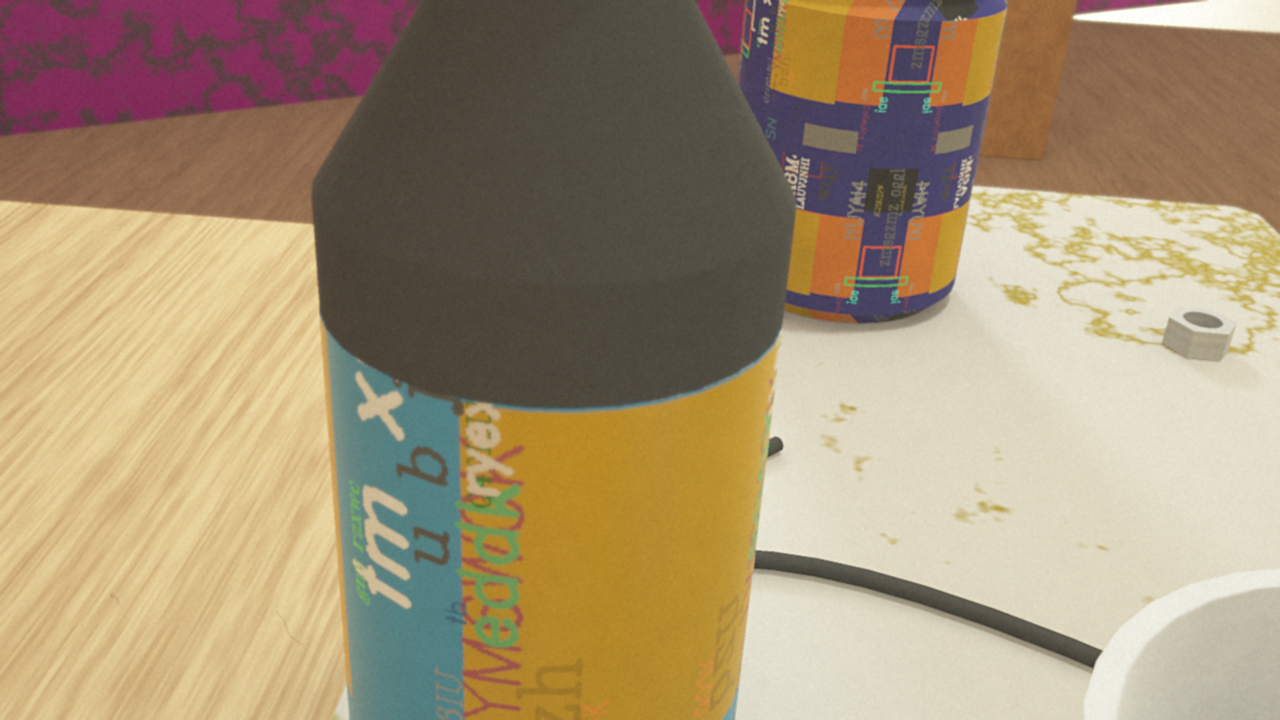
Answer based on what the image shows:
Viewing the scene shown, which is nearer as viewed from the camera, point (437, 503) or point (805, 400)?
point (437, 503)

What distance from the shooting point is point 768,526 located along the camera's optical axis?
0.314 meters

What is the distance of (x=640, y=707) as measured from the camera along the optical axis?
18.5cm

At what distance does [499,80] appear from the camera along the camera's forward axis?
0.151 metres

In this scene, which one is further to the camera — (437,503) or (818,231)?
(818,231)

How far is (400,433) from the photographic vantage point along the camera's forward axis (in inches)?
6.47

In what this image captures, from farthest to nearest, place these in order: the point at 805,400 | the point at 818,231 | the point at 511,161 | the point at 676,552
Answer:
the point at 818,231 > the point at 805,400 > the point at 676,552 > the point at 511,161

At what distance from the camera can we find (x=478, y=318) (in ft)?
0.497

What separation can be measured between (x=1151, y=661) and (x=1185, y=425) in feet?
0.860

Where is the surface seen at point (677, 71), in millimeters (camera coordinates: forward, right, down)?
(156, 5, -36)

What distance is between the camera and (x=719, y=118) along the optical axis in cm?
16.1

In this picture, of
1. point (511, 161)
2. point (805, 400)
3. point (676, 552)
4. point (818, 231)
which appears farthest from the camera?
point (818, 231)

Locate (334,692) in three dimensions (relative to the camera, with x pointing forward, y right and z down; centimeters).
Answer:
(25.7, -6.3, 6.9)

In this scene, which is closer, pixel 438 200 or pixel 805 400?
pixel 438 200

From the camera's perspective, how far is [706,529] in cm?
17.7

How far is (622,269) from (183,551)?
188 millimetres

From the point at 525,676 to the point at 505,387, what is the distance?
0.154 ft

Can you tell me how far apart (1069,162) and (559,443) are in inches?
124.36

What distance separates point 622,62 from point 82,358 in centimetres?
27.9

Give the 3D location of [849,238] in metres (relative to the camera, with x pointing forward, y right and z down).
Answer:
(0.401, 0.068, -0.039)

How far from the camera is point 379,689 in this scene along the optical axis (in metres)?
0.192

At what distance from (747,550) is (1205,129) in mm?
3624

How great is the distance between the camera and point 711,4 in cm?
372.4
